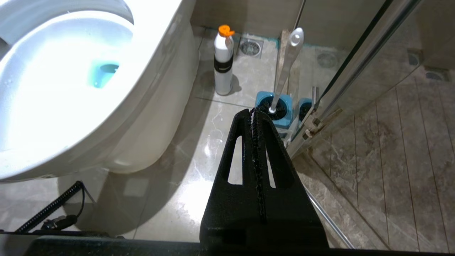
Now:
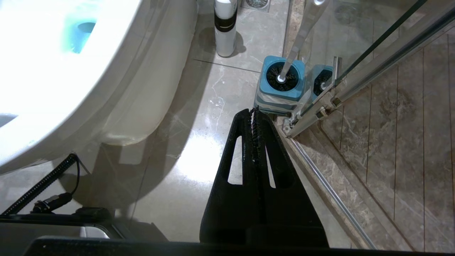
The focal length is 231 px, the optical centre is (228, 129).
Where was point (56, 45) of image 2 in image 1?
[81, 81]
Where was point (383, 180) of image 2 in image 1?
[373, 204]
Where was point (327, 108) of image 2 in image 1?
[311, 130]
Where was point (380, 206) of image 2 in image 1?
[374, 230]
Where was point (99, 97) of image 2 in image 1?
[121, 115]
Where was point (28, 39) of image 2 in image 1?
[59, 76]
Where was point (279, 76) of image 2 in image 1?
[270, 108]
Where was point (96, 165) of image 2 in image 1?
[101, 193]
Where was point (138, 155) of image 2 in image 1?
[142, 183]
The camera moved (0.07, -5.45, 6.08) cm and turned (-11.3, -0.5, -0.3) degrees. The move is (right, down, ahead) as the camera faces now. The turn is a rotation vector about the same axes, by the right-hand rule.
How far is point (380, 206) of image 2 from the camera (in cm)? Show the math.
Match in image 1: (374, 230)
Lens distortion: small
Corrected for the turn = (374, 230) rotated by (11.3, 0.5, 0.3) degrees = (367, 181)
Disparity in y = 181 - 206 = -25 px
Pixels from centre = 181 - 129 = 52 px
Depth = (focal length * move down - pixels from centre * move ahead) / disparity = (231 * (-5.45) - 52 * 6.08) / (-25) = (-1258.95 - 316.16) / (-25) = -1575.11 / (-25) = 63.0 cm
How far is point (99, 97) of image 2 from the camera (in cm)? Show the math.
Match in image 1: (121, 115)
Lens distortion: small
Corrected for the turn = (121, 115) rotated by (11.3, 0.5, 0.3) degrees = (120, 68)
Disparity in y = 68 - 97 = -29 px
Pixels from centre = 68 - 129 = -61 px
Depth = (focal length * move down - pixels from centre * move ahead) / disparity = (231 * (-5.45) - (-61) * 6.08) / (-29) = (-1258.95 - (-370.88)) / (-29) = -888.07 / (-29) = 30.6 cm
